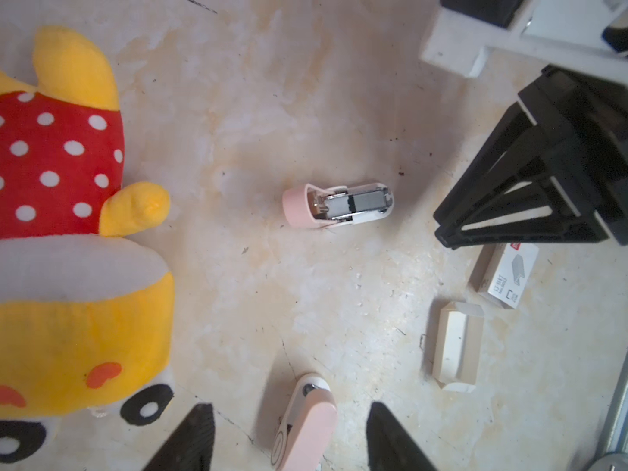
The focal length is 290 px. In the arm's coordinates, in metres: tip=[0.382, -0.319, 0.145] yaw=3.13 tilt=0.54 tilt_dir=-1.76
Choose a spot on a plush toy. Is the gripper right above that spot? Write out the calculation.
Plush toy: at (40, 324)
Where the gripper would land: (267, 338)
Offset right in the image ≈ -0.107 m
Offset up in the image ≈ 0.025 m
Image right, in the arm's axes = (cos(yaw), sin(yaw)) = (cos(3.13), sin(3.13)) = (-1.000, 0.012)
Image up, in the arm's axes = (-sin(yaw), cos(yaw)) = (-0.012, -1.000)
Move = offset right * image right + offset up * image up = -0.107 * (-1.000, 0.012) + 0.025 * (-0.012, -1.000) = (0.107, -0.026) m
Target = tip + move = (0.382, -0.319) + (0.107, -0.026) = (0.489, -0.345) m
Length of the move = sqrt(0.107^2 + (-0.026)^2) = 0.110 m
Lined up (within 0.02 m)? 0.110 >= 0.02, so no
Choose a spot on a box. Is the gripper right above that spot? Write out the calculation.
Box: at (514, 257)
Where the gripper would land: (267, 338)
Offset right in the image ≈ 0.205 m
Offset up in the image ≈ 0.058 m
Image right, in the arm's axes = (cos(yaw), sin(yaw)) = (cos(3.13), sin(3.13)) = (-1.000, 0.012)
Image up, in the arm's axes = (-sin(yaw), cos(yaw)) = (-0.012, -1.000)
Move = offset right * image right + offset up * image up = 0.205 * (-1.000, 0.012) + 0.058 * (-0.012, -1.000) = (-0.206, -0.056) m
Target = tip + move = (0.382, -0.319) + (-0.206, -0.056) = (0.176, -0.375) m
Length of the move = sqrt((-0.206)^2 + (-0.056)^2) = 0.213 m
Lined up (within 0.02 m)? 0.213 >= 0.02, so no
